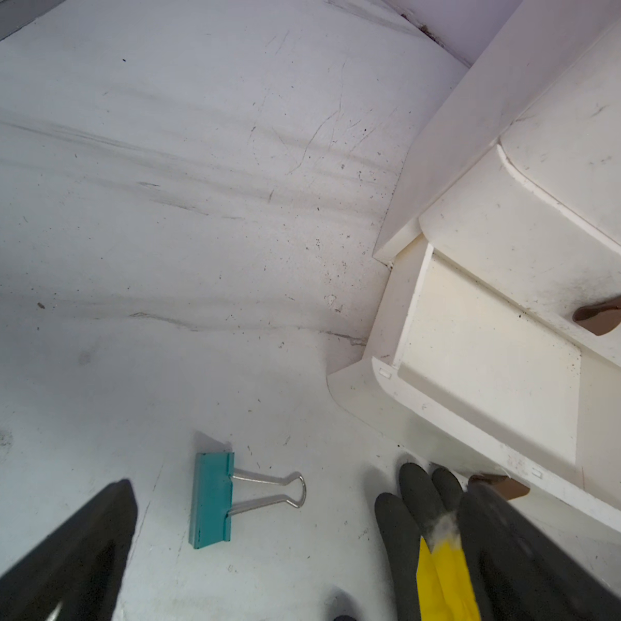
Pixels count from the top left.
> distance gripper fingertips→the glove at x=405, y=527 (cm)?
18.1 cm.
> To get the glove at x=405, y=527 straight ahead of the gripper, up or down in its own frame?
Down.
